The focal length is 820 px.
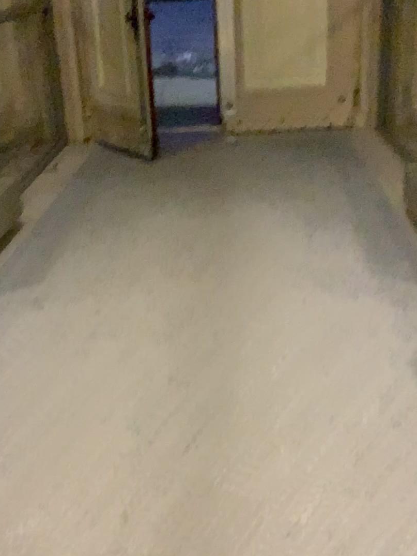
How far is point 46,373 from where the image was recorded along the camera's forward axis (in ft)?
9.76

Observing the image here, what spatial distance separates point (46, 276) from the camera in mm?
3838

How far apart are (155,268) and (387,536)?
2.02 metres

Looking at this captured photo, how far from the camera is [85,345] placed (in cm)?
316

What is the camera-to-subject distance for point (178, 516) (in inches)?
86.8

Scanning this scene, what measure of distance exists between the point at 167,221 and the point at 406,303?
1.56 meters

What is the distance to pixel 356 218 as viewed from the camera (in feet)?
14.4

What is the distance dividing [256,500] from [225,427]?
1.24 feet

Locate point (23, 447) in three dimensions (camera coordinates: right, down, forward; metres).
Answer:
(-0.58, 0.52, 2.55)

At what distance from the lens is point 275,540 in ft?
6.91

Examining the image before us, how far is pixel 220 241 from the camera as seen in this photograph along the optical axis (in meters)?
4.15

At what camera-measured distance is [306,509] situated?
7.27ft

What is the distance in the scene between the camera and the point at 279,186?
4970 millimetres

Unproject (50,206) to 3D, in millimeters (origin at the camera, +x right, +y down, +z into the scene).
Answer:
(-936, -425, 4857)

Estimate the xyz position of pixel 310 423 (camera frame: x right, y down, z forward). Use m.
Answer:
(0.32, 0.46, 2.60)
